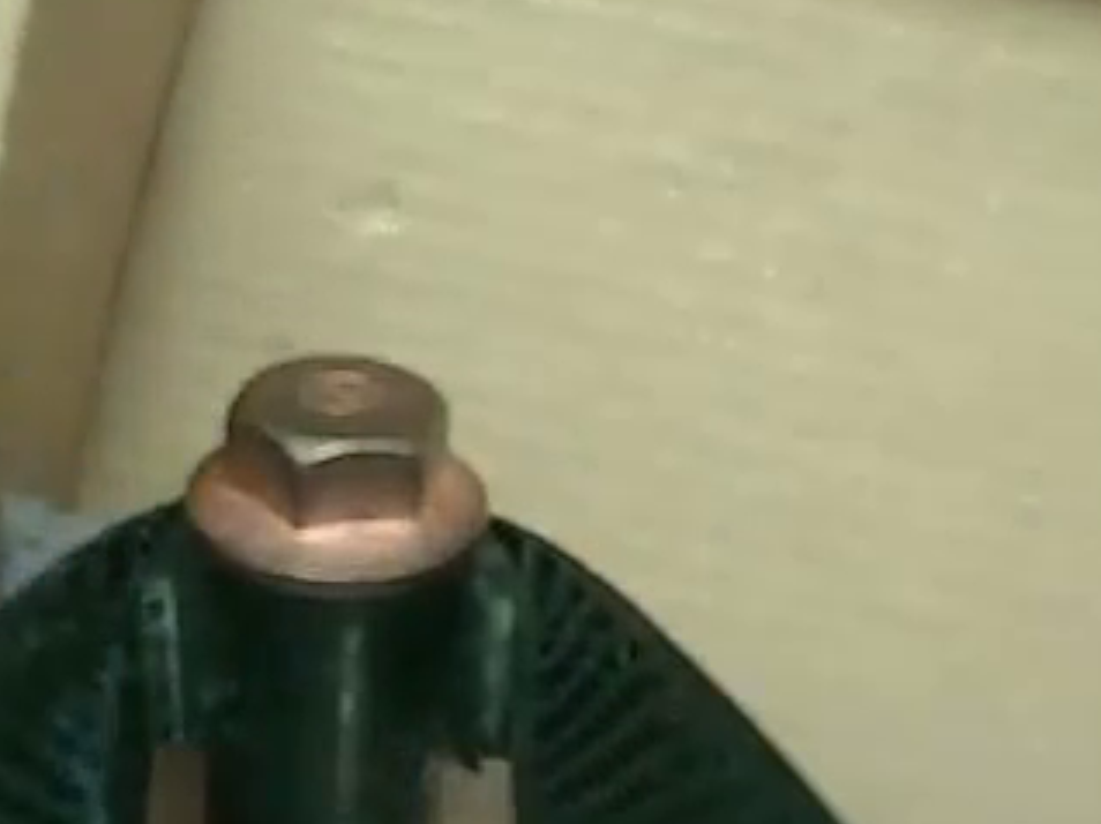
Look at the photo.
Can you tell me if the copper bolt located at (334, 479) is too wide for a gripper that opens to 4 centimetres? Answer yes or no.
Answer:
no
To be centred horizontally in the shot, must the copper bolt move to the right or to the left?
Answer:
right
